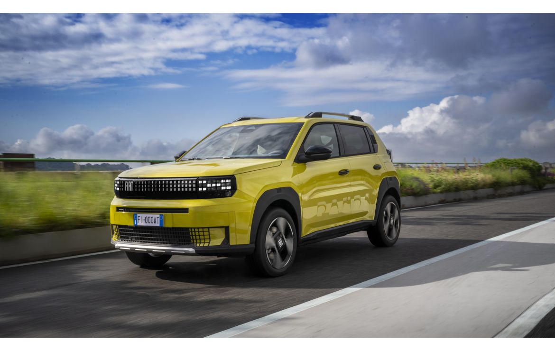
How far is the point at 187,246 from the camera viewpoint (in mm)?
5914

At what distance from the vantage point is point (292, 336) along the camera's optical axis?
4180 mm

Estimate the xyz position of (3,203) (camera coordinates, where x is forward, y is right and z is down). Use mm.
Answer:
(8469, -4102, 423)

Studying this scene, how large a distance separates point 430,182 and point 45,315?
18.8m

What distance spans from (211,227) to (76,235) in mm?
3586

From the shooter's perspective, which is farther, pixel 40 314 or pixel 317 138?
pixel 317 138

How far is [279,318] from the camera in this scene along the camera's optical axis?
4699 millimetres

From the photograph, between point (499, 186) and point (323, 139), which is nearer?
point (323, 139)

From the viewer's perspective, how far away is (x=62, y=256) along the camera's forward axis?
832 centimetres

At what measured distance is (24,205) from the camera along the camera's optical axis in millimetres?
8664

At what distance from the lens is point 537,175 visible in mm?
34719

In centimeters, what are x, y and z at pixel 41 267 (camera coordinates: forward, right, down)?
(732, -306, 119)

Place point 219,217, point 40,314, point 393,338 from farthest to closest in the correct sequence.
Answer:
1. point 219,217
2. point 40,314
3. point 393,338

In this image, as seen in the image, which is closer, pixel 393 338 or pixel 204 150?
pixel 393 338

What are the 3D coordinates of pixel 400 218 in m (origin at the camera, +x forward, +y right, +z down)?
(9.25, 2.01, 0.70)

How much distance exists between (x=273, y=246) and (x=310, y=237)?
0.67 metres

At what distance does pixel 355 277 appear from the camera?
6.50 metres

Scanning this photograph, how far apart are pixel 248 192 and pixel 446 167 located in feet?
70.8

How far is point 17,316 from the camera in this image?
4.87m

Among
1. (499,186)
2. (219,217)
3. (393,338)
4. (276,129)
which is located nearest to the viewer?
(393,338)

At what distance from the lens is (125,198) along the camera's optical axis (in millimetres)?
6516

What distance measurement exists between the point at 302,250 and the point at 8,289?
4.23 meters

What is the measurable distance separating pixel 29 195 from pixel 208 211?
15.4 ft
